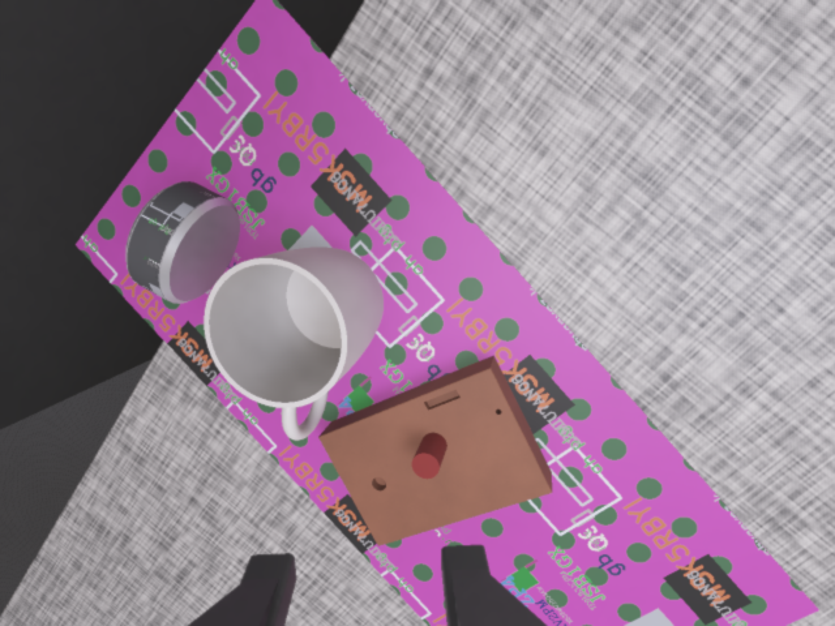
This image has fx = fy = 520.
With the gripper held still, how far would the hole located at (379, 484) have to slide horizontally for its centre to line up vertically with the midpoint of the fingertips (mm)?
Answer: 172mm
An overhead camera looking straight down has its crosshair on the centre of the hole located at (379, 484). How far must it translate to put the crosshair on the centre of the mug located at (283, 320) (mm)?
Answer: 146mm
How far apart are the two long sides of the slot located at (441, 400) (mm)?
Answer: 7mm
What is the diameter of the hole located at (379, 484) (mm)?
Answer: 12mm
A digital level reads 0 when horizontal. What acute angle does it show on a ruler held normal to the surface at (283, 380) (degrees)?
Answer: 1°
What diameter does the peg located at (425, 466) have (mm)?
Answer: 20mm
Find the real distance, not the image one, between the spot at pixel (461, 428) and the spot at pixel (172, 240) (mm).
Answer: 236mm
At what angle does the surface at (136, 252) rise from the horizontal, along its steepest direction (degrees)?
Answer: 6°
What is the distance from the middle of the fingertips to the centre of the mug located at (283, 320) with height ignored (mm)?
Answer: 124mm
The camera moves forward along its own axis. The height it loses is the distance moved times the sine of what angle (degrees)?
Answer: 71°
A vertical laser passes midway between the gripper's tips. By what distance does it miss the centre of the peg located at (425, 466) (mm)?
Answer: 118mm
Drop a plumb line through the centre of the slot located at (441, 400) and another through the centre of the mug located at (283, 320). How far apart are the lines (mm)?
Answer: 113mm
